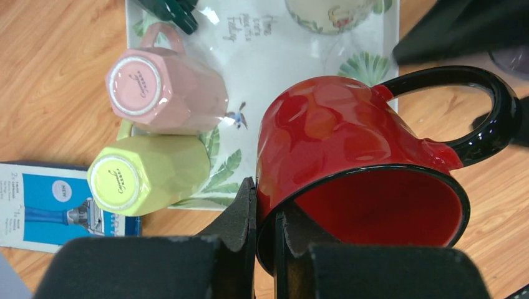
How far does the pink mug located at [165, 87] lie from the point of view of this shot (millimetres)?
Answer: roughly 214 millimetres
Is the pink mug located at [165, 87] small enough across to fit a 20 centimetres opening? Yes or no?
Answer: yes
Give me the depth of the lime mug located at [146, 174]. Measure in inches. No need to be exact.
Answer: roughly 9 inches
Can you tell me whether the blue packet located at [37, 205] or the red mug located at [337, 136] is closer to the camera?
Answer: the red mug
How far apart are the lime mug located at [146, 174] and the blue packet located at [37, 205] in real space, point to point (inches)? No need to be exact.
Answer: roughly 9 inches
